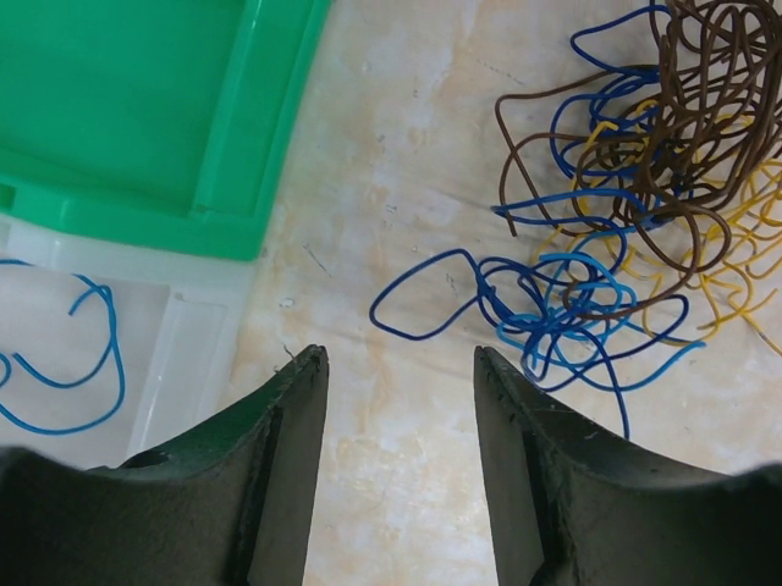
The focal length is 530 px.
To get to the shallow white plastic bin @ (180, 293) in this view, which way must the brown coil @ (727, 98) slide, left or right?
left
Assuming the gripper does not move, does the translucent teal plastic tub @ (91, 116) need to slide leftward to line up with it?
no
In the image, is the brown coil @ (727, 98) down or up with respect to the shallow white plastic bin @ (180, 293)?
up
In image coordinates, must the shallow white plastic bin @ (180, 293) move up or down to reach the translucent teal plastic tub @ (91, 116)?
up
